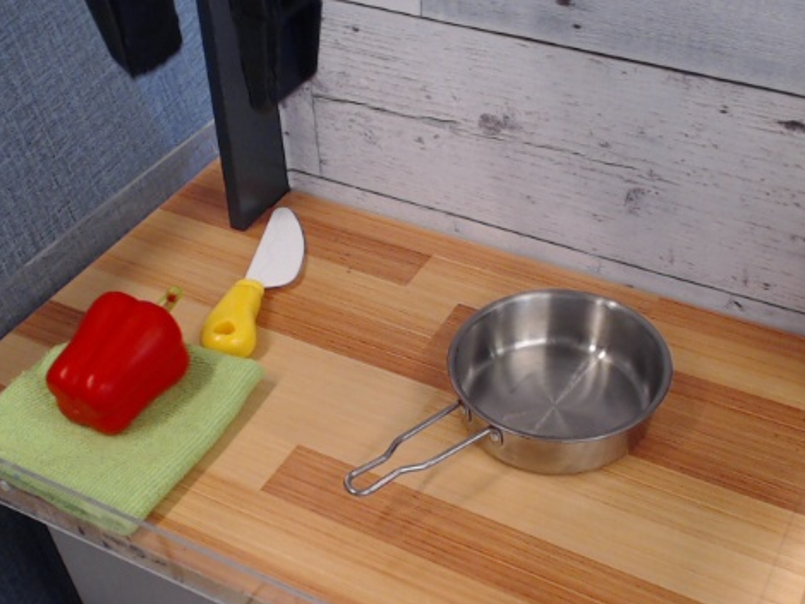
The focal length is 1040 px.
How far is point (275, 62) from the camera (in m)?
0.32
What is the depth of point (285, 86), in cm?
33.4
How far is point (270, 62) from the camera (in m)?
0.31
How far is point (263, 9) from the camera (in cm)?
30.0
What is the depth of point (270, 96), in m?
0.33
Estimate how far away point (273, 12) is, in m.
0.30
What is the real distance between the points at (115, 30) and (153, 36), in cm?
1.7
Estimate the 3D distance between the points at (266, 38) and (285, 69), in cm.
2.4
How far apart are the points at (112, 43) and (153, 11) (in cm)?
1.8
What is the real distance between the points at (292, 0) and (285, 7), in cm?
0.4
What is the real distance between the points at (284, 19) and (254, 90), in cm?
2.6
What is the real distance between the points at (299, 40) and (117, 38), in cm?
6.2
